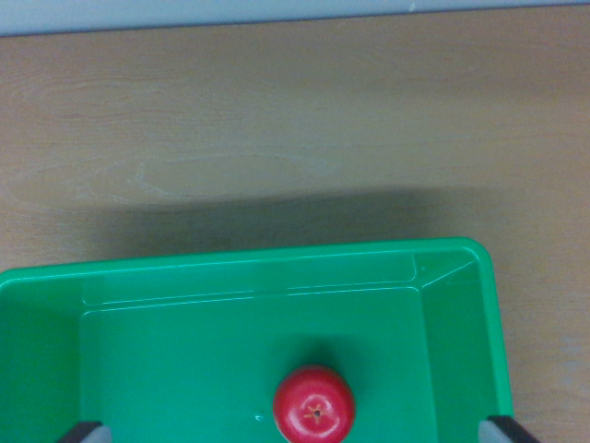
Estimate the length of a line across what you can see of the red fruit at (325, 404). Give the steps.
Actual size ≈ 7.2 cm
Opposite edges: (274, 404), (354, 404)
Apparent size = 354 - 274 = 80 px
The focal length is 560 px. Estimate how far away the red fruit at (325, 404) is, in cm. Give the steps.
Depth = focal length × actual size / apparent size = 560 × 7.2 / 80 = 50.4 cm
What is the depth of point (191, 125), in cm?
60.6
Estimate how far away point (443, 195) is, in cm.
60.0
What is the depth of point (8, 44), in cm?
61.8
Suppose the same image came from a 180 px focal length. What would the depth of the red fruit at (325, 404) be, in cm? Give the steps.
Depth = focal length × actual size / apparent size = 180 × 7.2 / 80 = 16.2 cm
